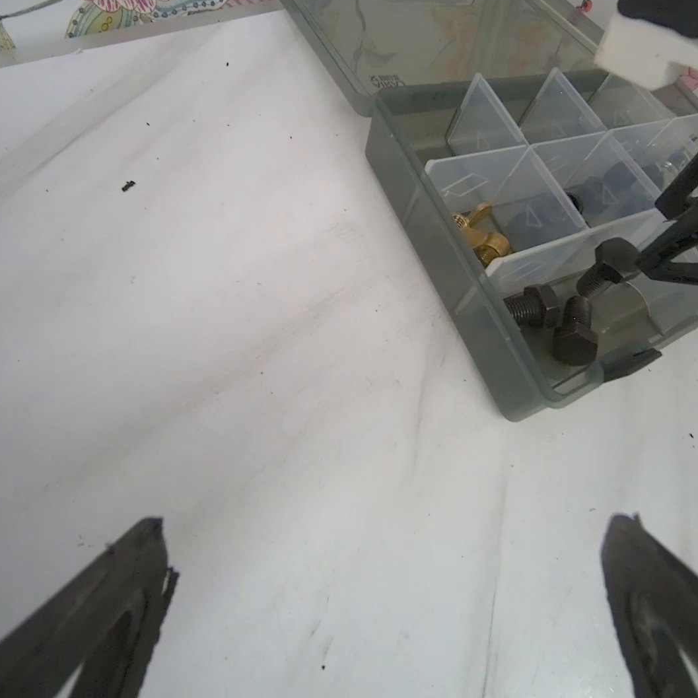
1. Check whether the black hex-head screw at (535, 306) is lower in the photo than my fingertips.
No.
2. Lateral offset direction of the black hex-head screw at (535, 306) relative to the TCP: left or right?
Right, that's it.
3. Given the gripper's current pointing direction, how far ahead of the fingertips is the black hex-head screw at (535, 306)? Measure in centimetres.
Still 16.7 centimetres.
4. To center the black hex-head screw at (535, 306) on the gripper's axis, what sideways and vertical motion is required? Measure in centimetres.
It's 8.7 centimetres to the right and 3.7 centimetres down in the gripper's frame.
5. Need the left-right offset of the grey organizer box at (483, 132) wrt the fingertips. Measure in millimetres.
Roughly 65 millimetres to the right.
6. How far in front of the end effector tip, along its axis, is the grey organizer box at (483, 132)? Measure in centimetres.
Close to 25.0 centimetres.
